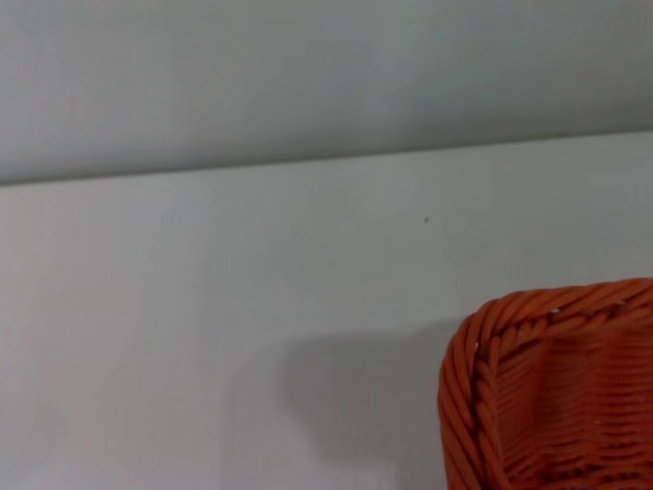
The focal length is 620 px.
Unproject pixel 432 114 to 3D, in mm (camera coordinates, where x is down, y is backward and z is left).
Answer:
(-79, -371, -67)

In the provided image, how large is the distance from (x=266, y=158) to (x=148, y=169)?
0.074m

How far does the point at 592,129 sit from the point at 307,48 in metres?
0.198

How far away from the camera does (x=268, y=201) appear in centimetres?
34.5

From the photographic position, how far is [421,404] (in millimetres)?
276

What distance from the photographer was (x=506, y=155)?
0.351m

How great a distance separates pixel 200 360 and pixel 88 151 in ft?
0.528

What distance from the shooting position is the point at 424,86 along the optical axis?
350 mm

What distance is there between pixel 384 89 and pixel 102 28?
0.149 meters

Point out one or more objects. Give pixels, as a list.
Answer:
- basket (540,397)

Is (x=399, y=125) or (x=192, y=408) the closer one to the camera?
(x=192, y=408)

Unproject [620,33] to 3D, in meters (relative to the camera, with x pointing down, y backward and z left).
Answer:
(-0.116, -0.337, -0.162)

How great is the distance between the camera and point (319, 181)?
351 millimetres

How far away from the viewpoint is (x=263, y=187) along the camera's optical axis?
351 mm

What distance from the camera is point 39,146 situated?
368 mm

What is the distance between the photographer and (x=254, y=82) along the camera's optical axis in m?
0.338
